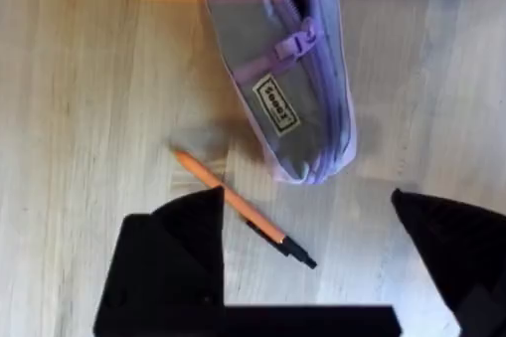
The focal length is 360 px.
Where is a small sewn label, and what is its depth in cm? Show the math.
Position in the image: (275, 104)
Opposite edges: (261, 79), (291, 131)
Apparent size = √((291 − 261)² + (131 − 79)²) = 60 px
Actual size ≈ 4.0 cm
Distance = focal length × actual size ÷ apparent size = 360 × 4.0 ÷ 60 = 24.0 cm
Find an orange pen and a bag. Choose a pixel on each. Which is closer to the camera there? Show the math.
Orange pen: at (269, 232), depth ≈ 29.7 cm
Bag: at (278, 34), depth ≈ 22.5 cm
Compare the depths: 22.5 < 29.7
Closer: bag
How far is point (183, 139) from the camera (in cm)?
31.0
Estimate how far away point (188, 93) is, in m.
0.306
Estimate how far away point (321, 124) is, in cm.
22.2
